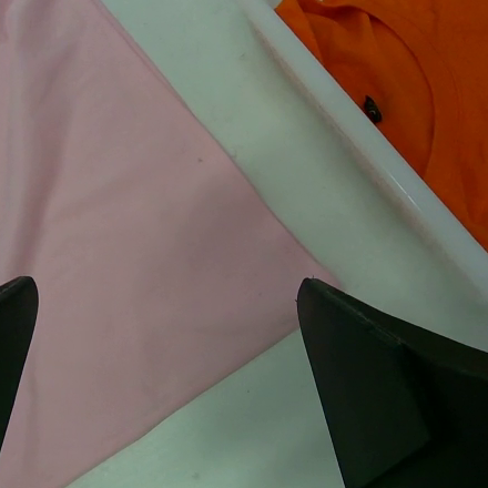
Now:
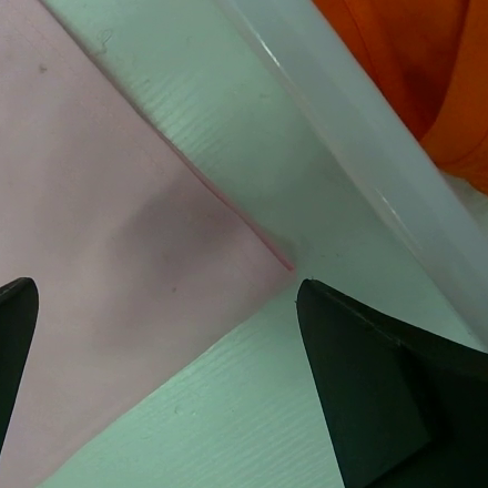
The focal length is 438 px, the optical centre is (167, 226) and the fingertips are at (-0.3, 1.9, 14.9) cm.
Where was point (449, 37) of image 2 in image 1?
[424, 156]
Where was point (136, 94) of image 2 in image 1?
[252, 178]
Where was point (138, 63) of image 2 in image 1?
[255, 163]
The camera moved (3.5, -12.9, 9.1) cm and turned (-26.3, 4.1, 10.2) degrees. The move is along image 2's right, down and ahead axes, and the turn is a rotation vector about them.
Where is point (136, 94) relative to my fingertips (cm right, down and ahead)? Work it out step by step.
Same point in image 1: (252, 178)
Lens distortion: small
Corrected for the turn = (252, 178) rotated by (26.3, -4.1, -10.2) degrees = (200, -66)
Disparity in y = -66 − 94 = -160 px
Pixels from centre = -66 − 226 = -292 px
Depth = (focal length × move down − pixels from centre × move ahead) / disparity = (438 × (-12.9) − (-292) × 9.1) / (-160) = (-5650.2 − (-2657.2)) / (-160) = -2993 / (-160) = 18.7 cm
Right of the camera = (x − centre x) × depth / focal length = (136 − 167) × 18.7 / 438 = -1.3 cm
Down from the camera = (y − centre y) × depth / focal length = (94 − 226) × 18.7 / 438 = -5.6 cm
Offset = (right, down, depth) − fingertips = (-1.3, -5.6, 18.7) − (-0.3, 1.9, 14.9) = (-1.0, -7.5, 3.8) cm
Between the fingers? no
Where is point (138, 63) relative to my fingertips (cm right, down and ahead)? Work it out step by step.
Same point in image 1: (255, 163)
Lens distortion: small
Corrected for the turn = (255, 163) rotated by (26.3, -4.1, -10.2) degrees = (202, -88)
Disparity in y = -88 − 63 = -151 px
Pixels from centre = -88 − 226 = -314 px
Depth = (focal length × move down − pixels from centre × move ahead) / disparity = (438 × (-12.9) − (-314) × 9.1) / (-151) = (-5650.2 − (-2857.4)) / (-151) = -2792.8 / (-151) = 18.5 cm
Right of the camera = (x − centre x) × depth / focal length = (138 − 167) × 18.5 / 438 = -1.2 cm
Down from the camera = (y − centre y) × depth / focal length = (63 − 226) × 18.5 / 438 = -6.9 cm
Offset = (right, down, depth) − fingertips = (-1.2, -6.9, 18.5) − (-0.3, 1.9, 14.9) = (-0.9, -8.8, 3.6) cm
Between the fingers? no
